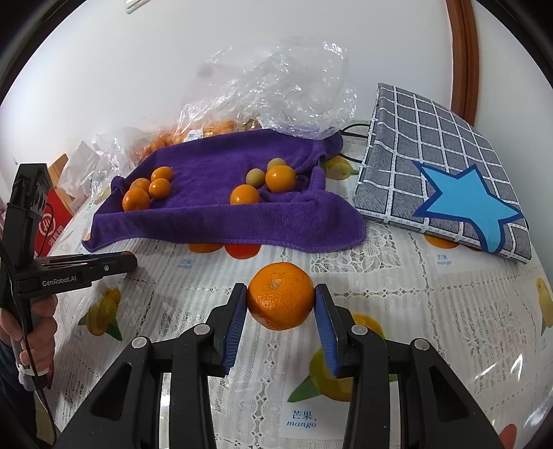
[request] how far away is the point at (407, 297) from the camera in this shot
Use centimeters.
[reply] 14.2 cm.
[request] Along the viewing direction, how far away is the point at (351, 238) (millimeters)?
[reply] 182 mm.
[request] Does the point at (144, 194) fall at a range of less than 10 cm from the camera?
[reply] No.
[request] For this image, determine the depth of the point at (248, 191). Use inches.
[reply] 8.4 in.
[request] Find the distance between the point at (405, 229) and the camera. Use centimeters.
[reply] 18.6 cm.
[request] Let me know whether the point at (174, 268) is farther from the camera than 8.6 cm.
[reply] Yes.
